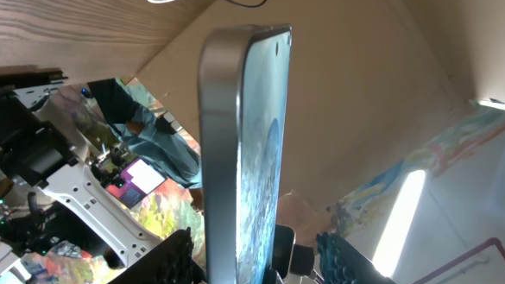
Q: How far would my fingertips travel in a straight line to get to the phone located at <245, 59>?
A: 70 mm
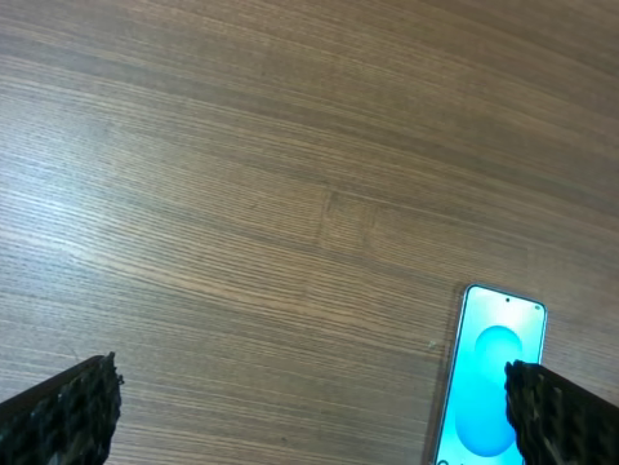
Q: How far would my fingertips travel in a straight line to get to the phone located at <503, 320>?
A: 269 mm
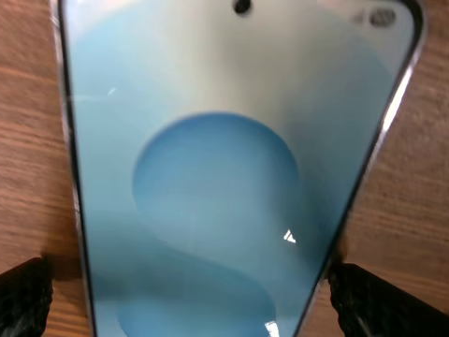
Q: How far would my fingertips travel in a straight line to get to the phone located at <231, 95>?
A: 57 mm
